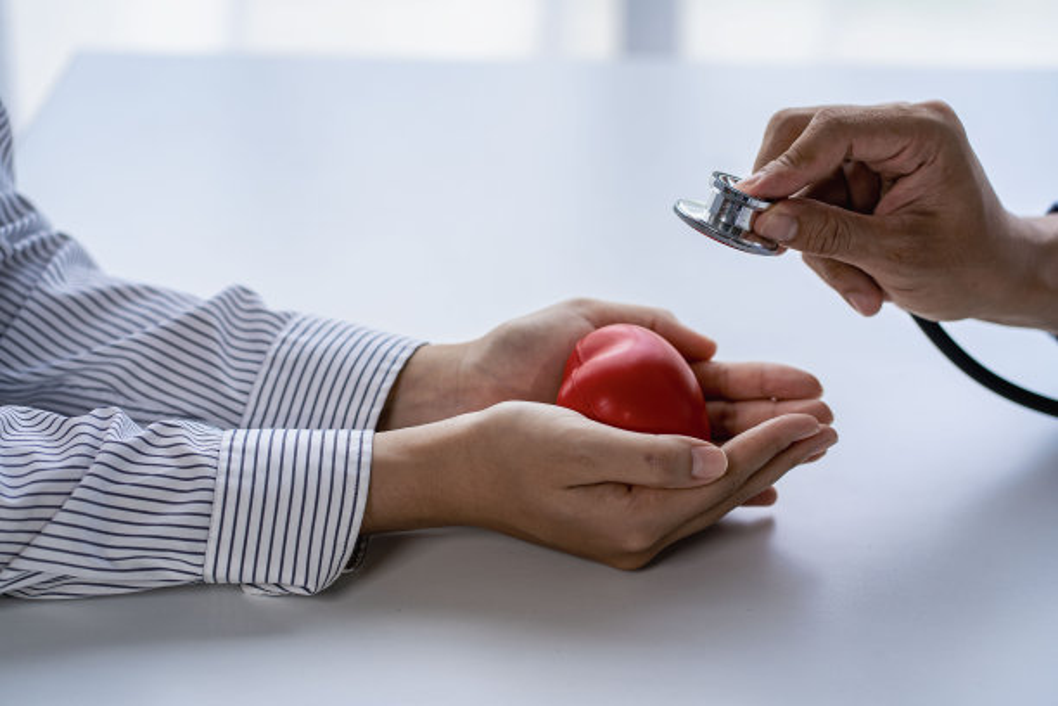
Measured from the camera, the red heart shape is 79.5 cm away.
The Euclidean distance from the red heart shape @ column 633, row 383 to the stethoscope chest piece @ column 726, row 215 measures 8.3 cm.
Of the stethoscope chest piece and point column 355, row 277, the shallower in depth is the stethoscope chest piece.
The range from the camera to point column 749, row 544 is 79.6 cm.
